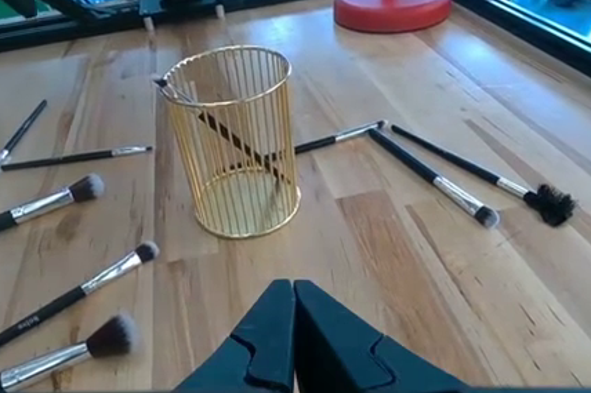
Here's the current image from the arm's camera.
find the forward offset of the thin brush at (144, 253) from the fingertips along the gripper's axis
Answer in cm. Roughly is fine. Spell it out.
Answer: Eighteen centimetres
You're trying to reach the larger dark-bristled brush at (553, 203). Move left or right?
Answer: Right
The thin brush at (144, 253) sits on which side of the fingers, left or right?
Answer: Left
